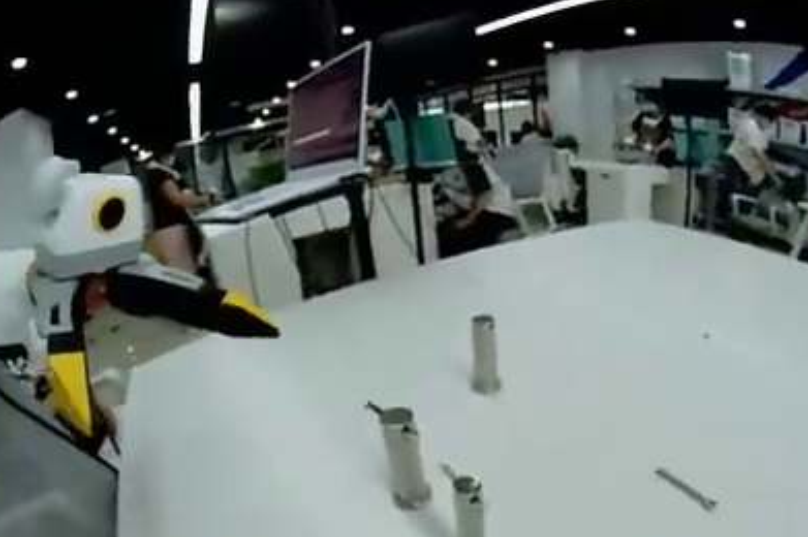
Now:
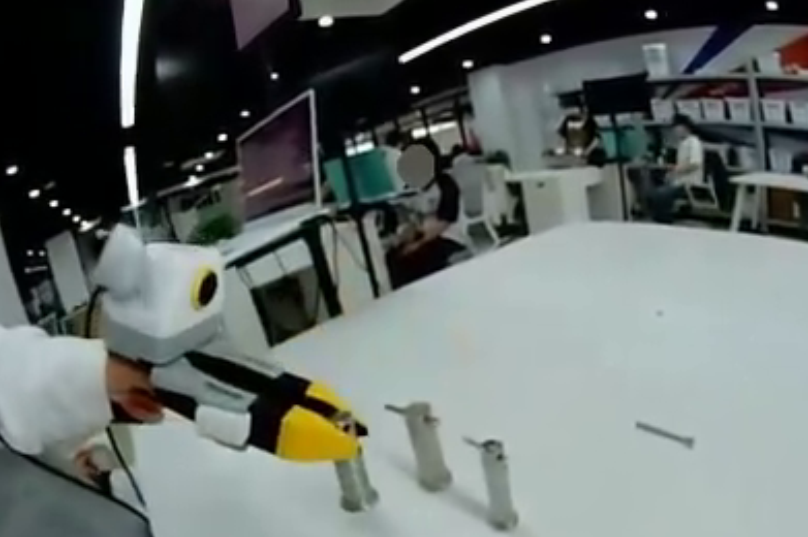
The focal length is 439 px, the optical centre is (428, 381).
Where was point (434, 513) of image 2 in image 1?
[402, 534]
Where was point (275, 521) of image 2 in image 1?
[237, 505]
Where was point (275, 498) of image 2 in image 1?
[244, 479]
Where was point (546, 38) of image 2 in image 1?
[631, 30]
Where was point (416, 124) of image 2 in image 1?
[489, 98]
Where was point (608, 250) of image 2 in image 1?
[660, 258]
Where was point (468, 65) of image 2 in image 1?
[548, 45]
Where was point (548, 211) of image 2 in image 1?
[610, 204]
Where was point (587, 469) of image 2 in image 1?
[584, 517]
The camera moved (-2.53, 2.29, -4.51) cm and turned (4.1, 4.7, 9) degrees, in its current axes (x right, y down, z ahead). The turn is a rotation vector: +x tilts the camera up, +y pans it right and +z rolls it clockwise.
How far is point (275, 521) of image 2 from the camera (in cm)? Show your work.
Match in image 1: (237, 505)
Lens distortion: too large to triangulate
Depth ≈ 30.9 cm
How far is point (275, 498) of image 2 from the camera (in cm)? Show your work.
Match in image 1: (244, 479)
Lens distortion: too large to triangulate
Depth ≈ 33.4 cm
